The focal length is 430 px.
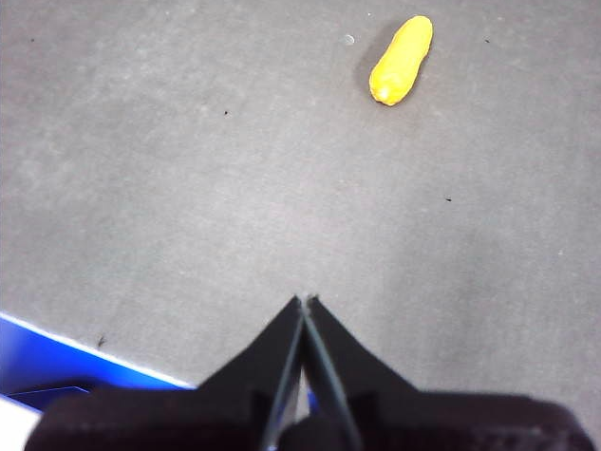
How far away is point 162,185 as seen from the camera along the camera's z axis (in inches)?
16.04

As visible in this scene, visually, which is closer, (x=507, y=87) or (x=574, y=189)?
(x=574, y=189)

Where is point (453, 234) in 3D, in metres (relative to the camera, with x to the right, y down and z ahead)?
(0.154, 0.010, 0.430)

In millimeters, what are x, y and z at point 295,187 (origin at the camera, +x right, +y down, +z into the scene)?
(-5, -38, 427)

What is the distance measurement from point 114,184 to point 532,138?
454mm

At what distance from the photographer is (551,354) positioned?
39.5 centimetres

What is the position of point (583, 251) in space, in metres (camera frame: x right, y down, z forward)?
(0.295, 0.027, 0.444)

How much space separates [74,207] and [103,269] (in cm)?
6.6

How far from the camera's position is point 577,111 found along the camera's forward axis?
519 mm

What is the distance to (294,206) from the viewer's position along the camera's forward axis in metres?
0.419

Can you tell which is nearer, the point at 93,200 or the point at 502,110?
the point at 93,200

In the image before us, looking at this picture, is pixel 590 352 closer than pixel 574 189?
Yes

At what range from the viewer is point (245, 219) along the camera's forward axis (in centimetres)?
40.6

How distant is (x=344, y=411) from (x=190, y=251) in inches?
12.92

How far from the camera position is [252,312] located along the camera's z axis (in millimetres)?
373

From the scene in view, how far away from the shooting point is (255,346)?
3.82 inches

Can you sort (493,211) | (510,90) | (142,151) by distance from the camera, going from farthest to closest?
(510,90)
(493,211)
(142,151)

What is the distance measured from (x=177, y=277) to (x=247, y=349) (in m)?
0.297

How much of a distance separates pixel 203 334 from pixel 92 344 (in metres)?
0.086

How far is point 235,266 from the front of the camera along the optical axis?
0.387 m

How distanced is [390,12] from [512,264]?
0.344 m

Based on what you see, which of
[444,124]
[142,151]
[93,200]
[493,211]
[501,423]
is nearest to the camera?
[501,423]

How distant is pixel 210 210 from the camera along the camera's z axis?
0.404 meters
